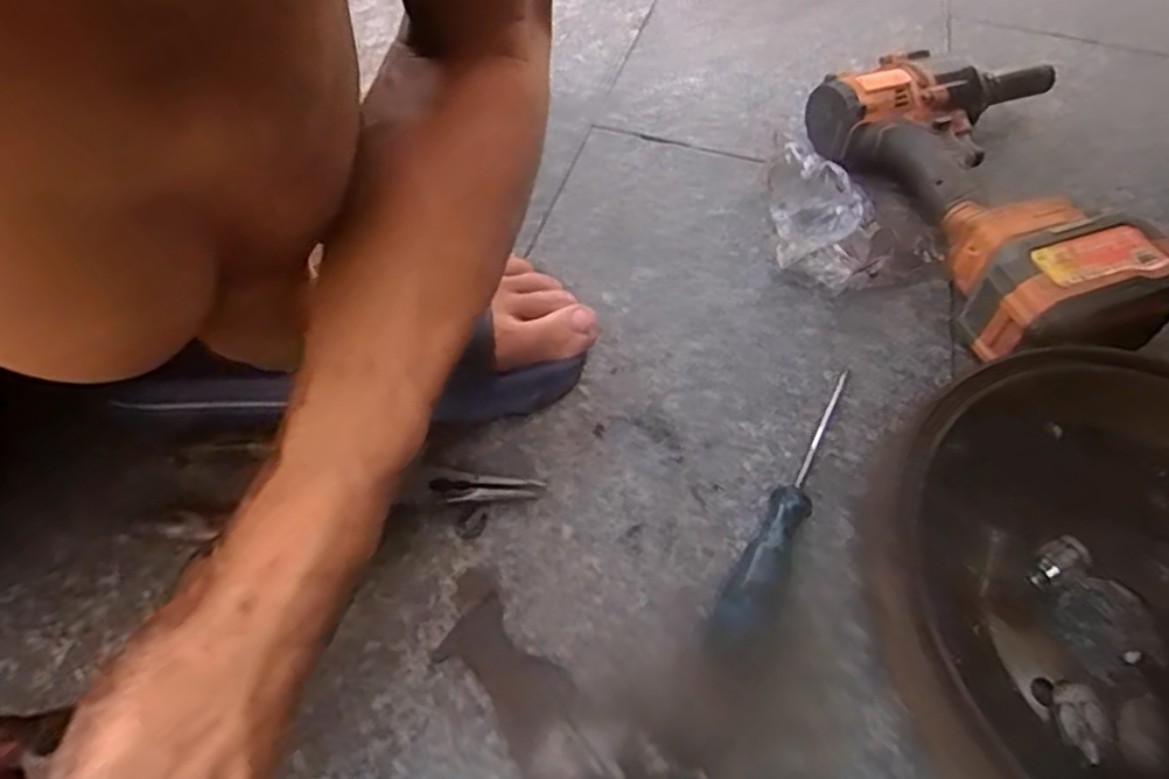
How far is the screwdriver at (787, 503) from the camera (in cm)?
41.2
